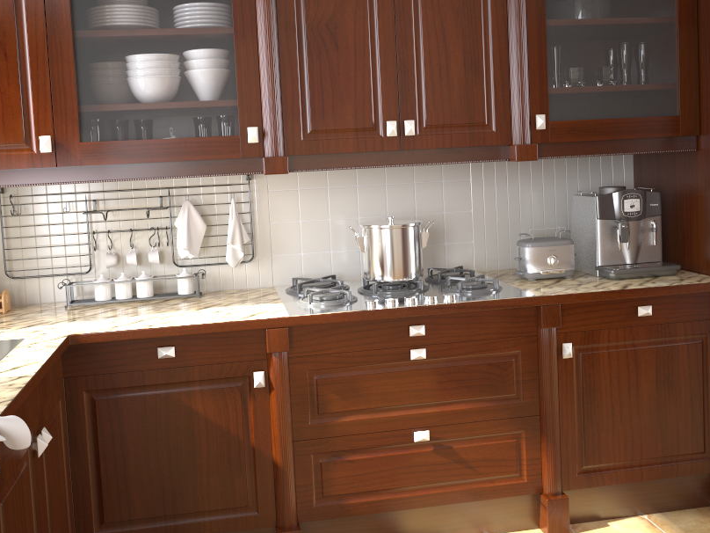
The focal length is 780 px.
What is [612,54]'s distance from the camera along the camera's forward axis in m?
2.68

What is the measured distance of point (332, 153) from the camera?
256 cm

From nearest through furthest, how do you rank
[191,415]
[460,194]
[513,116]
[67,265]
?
1. [191,415]
2. [513,116]
3. [67,265]
4. [460,194]

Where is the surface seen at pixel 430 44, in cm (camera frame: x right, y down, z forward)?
(25, -74, 255)

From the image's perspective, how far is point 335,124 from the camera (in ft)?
8.30

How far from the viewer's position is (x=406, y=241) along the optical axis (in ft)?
8.85

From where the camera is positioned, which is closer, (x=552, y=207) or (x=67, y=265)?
(x=67, y=265)

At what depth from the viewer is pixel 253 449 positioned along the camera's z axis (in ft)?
8.20

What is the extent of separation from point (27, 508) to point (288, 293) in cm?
120

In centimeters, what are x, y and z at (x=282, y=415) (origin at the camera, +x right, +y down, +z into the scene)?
(-23, 47, 247)

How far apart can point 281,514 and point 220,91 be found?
1359 mm

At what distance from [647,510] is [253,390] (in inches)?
57.2

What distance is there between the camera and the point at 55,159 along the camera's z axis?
2.39 meters

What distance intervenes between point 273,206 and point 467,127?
0.82 meters

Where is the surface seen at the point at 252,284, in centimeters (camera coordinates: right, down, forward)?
(-40, 7, 301)

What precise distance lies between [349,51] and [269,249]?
2.84 feet

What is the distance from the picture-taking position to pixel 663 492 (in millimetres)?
2804

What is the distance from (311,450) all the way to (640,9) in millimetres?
1871

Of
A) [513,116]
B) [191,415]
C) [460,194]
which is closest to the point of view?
[191,415]

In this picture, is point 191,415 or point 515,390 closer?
point 191,415

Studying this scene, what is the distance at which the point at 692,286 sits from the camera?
2655 mm

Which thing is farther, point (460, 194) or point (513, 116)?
point (460, 194)

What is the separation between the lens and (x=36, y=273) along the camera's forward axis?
9.38ft
